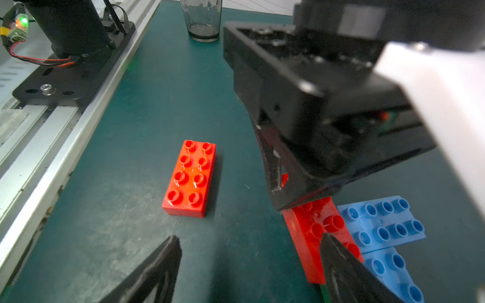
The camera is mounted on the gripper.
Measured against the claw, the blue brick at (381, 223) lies right.
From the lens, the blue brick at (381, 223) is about 0.140 m away.
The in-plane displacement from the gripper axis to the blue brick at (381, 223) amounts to 0.113 m right and 0.025 m down.
